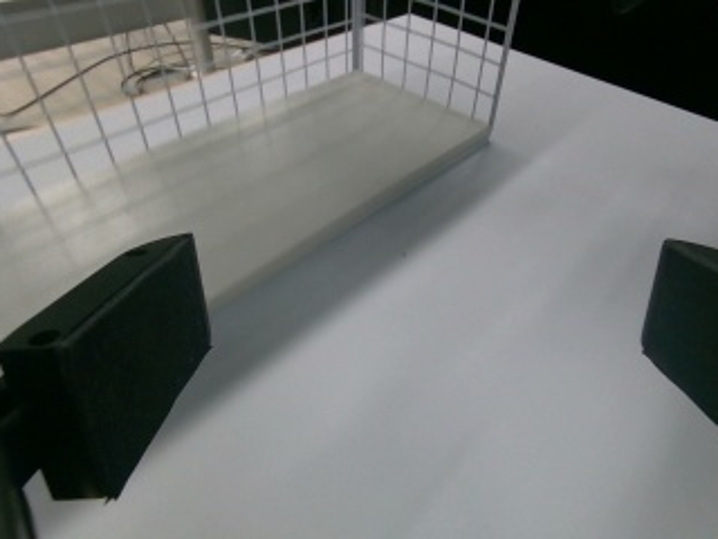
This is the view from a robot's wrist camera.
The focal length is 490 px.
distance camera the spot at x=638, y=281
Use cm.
28.9 cm.
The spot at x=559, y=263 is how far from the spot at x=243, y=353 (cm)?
19.7 cm.
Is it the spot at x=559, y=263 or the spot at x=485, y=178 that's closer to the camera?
The spot at x=559, y=263.
